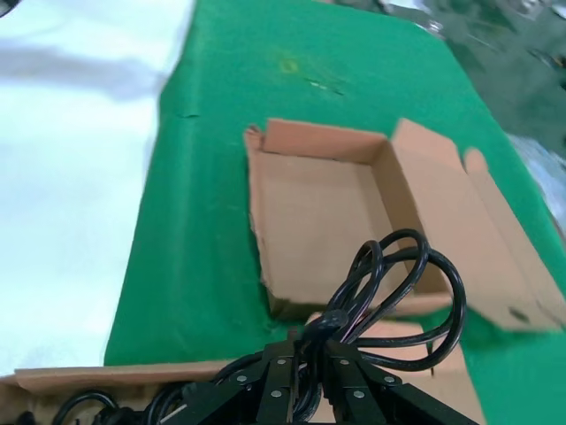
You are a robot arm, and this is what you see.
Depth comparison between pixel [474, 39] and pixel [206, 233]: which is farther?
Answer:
Of pixel [474, 39] and pixel [206, 233], the one sitting further away is pixel [474, 39].
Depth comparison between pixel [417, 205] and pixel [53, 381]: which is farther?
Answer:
Of pixel [417, 205] and pixel [53, 381], the one sitting further away is pixel [417, 205].
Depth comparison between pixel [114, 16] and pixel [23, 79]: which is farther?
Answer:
Of pixel [114, 16] and pixel [23, 79], the one sitting further away is pixel [114, 16].
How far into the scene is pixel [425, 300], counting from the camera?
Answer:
Pixel [425, 300] lies at roughly 13.9in from the camera.
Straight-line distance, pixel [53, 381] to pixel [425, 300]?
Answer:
The estimated distance from pixel [425, 300] to pixel [53, 381] is 13.0in.
